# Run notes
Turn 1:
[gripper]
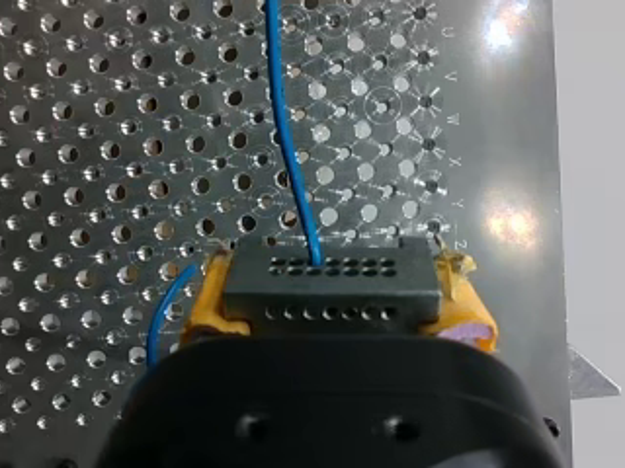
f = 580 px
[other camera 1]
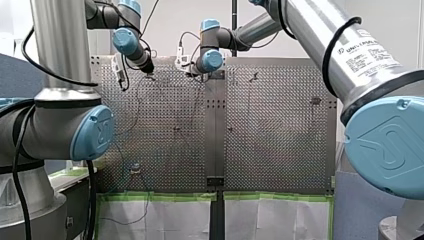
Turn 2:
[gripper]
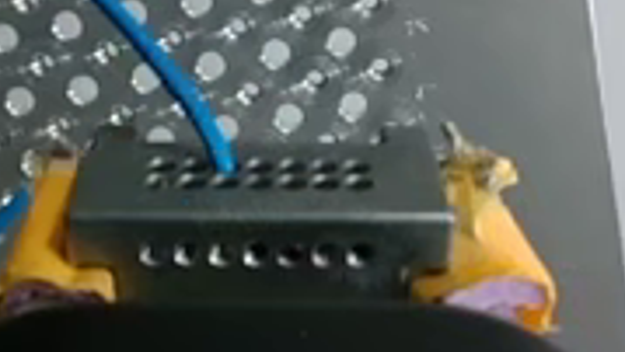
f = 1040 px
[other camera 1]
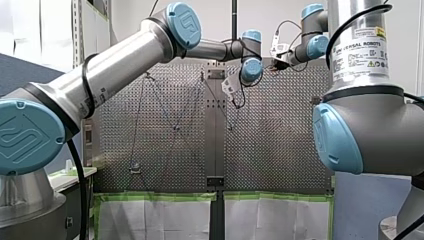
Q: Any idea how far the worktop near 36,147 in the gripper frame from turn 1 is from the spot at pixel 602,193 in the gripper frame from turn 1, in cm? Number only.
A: 27.7
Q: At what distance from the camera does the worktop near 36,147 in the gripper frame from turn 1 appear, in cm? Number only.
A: 28.3
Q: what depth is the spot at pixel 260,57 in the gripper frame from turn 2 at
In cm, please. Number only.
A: 31.4
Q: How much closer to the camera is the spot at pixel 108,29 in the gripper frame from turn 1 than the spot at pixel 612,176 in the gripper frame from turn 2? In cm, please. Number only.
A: 4.7
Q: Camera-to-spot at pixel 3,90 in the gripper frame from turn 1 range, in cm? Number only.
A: 28.1
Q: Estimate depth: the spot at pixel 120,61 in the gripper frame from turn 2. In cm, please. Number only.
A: 31.4
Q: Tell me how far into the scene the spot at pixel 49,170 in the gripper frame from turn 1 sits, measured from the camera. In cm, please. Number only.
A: 28.5
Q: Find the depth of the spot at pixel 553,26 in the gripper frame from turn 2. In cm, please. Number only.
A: 31.0
